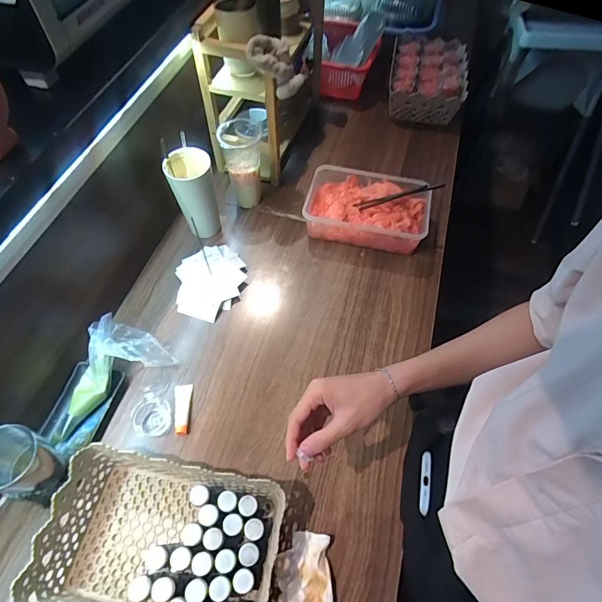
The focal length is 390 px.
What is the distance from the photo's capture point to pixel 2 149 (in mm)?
450

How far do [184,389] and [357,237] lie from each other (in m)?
0.45

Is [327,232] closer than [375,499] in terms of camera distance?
No

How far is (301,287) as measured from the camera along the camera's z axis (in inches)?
31.19

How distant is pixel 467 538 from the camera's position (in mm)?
347

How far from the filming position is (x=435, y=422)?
1.616 ft

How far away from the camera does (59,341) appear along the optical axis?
2.173 ft

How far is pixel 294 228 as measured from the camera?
869 millimetres

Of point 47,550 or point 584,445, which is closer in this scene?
point 584,445

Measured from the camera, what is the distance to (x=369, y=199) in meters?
0.83

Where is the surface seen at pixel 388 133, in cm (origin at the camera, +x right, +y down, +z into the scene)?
(24.4, -46.5, 108.2)

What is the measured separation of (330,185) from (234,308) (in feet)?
1.16

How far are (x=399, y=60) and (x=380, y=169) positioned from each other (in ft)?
1.38

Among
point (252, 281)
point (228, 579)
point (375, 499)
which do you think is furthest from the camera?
point (252, 281)

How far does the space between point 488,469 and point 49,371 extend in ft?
2.17

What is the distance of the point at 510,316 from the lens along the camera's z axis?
0.51m

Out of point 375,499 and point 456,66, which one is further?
point 456,66

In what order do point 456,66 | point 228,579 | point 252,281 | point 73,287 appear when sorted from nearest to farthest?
point 228,579 < point 73,287 < point 252,281 < point 456,66

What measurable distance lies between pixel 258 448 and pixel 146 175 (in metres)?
0.55

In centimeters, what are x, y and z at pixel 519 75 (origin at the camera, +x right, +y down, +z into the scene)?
(90.6, -93.8, 161.5)

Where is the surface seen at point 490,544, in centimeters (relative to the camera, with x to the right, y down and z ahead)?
(16.4, 21.0, 33.6)

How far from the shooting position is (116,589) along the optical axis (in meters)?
0.53

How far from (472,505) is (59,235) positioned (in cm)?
67.4
